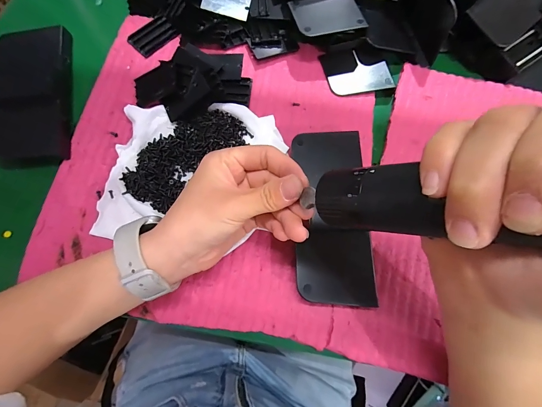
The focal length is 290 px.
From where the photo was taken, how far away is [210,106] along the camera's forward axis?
29.5 cm

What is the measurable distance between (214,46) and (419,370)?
0.38 meters

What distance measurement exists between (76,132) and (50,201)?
0.07 meters

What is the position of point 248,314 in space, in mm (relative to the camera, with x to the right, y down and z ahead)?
(-21, 99, 260)

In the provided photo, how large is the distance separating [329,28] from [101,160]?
0.27 m

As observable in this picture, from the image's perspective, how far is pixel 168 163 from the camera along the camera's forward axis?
0.28 metres

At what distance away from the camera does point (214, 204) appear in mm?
196

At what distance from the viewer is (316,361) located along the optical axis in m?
0.44

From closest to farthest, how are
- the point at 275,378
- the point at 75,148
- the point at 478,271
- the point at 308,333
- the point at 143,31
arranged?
1. the point at 478,271
2. the point at 308,333
3. the point at 75,148
4. the point at 143,31
5. the point at 275,378

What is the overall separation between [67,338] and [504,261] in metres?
0.27

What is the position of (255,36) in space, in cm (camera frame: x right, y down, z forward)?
(-1.8, -19.3, 32.1)

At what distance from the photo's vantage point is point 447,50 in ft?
1.17

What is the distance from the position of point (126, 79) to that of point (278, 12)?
19.6cm

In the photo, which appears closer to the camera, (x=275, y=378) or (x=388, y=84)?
(x=388, y=84)

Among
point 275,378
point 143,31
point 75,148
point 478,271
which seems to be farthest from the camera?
point 275,378

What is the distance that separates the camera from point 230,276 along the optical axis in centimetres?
26.7

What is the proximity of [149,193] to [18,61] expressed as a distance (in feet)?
0.74

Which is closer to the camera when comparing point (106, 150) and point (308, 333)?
point (308, 333)

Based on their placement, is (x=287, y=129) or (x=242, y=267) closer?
(x=242, y=267)

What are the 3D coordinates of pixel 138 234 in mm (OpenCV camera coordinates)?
(-97, 22, 206)

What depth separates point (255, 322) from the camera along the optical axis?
0.851 feet

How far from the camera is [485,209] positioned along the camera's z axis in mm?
99

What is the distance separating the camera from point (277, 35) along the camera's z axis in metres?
0.33
